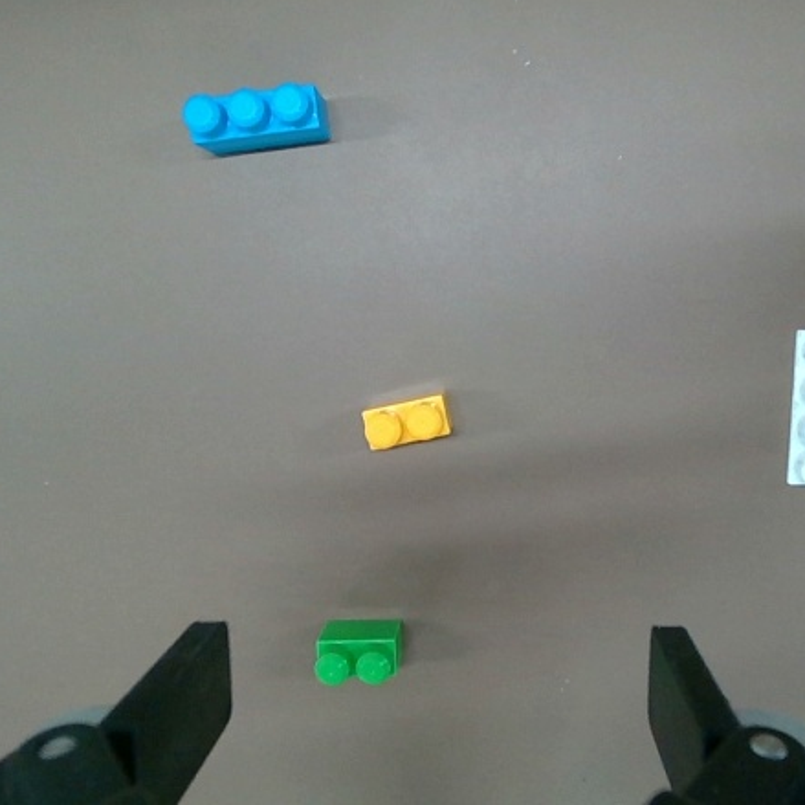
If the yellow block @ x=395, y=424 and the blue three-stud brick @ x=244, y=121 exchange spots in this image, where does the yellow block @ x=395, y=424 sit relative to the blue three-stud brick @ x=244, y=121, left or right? Left
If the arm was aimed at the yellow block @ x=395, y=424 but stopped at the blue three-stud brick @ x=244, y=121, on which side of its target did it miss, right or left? Left
